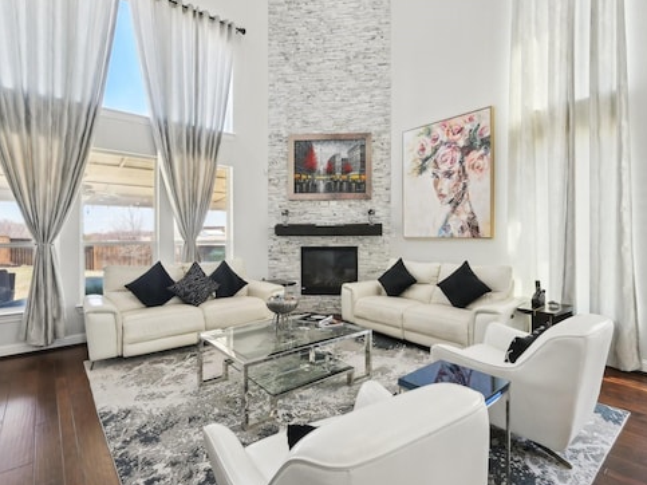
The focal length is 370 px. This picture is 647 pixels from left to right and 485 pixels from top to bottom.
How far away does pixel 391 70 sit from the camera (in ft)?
19.1

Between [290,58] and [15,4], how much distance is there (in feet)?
11.5

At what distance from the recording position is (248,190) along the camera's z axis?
5.88 metres

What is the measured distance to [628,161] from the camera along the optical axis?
327 centimetres

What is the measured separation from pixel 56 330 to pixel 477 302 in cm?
455

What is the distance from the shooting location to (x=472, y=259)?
483cm

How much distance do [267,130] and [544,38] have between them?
159 inches

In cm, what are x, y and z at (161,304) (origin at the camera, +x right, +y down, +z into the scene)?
(-179, 68, 413)

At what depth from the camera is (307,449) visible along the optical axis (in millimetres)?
742

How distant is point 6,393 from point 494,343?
12.9 ft

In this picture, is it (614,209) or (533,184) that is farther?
(533,184)

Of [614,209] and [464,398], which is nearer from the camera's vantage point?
[464,398]

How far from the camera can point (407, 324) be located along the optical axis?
4006 millimetres

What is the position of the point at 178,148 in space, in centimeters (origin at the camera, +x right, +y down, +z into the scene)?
(-197, -130, 500)

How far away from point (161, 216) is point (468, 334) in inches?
161

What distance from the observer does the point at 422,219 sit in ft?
17.6

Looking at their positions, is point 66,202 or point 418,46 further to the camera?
point 418,46

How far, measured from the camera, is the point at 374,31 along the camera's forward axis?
5.85 metres

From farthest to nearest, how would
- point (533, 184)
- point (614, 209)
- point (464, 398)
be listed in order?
point (533, 184) → point (614, 209) → point (464, 398)

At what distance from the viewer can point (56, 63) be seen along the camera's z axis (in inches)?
160

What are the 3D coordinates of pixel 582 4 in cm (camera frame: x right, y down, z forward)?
(263, -242, 356)

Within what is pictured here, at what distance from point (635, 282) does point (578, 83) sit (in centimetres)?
205

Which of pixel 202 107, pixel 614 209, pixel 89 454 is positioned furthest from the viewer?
pixel 202 107
